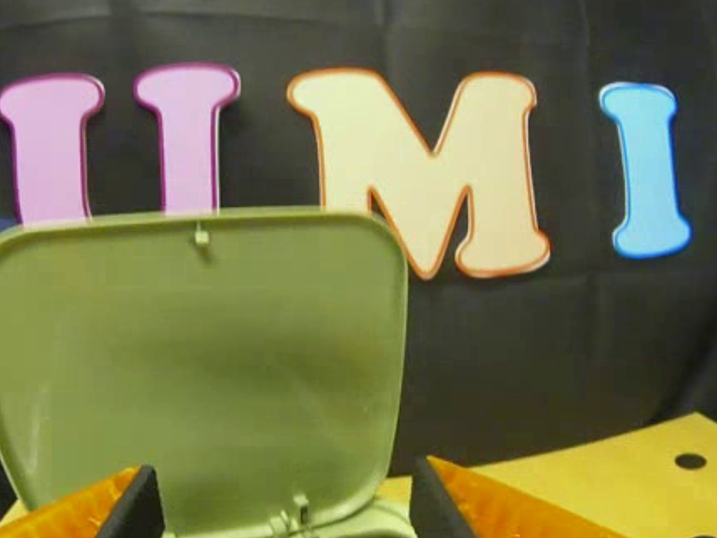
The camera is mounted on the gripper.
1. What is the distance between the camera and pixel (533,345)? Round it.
Approx. 29 in
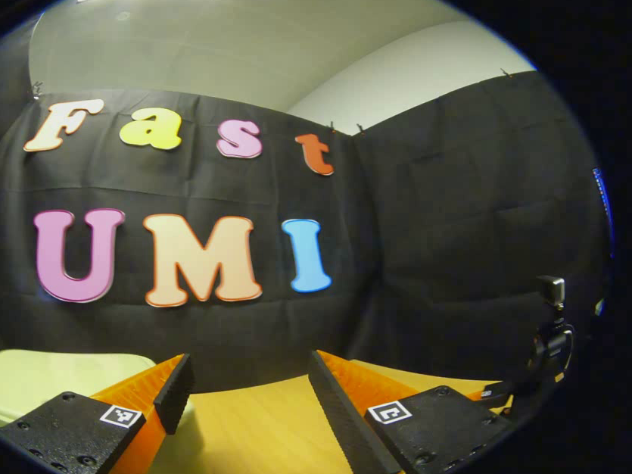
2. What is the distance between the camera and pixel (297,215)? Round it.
Approx. 35 in
